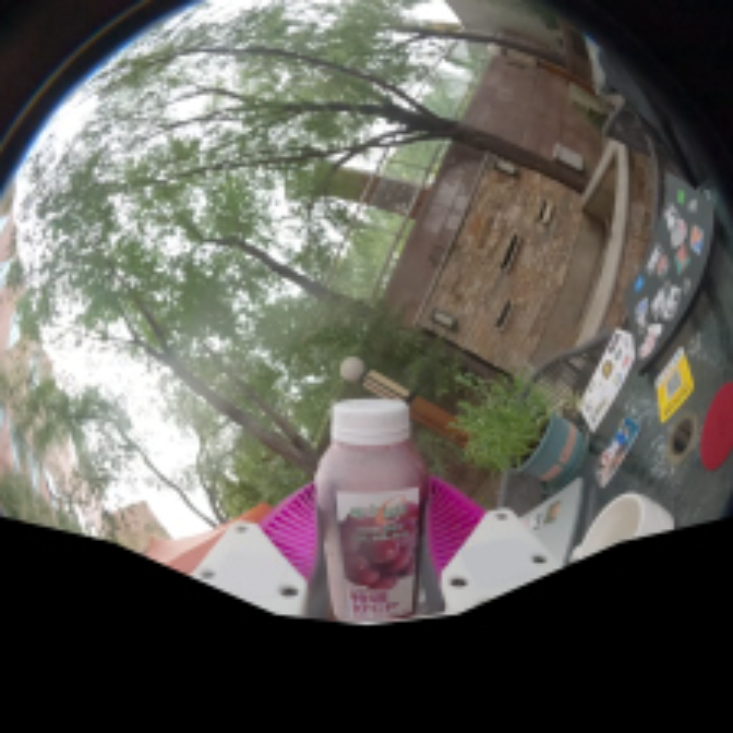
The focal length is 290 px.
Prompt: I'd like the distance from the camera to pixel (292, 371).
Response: 3.36 m

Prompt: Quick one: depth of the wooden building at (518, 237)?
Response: 2.79 m

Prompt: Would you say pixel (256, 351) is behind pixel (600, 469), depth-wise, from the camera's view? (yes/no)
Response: yes

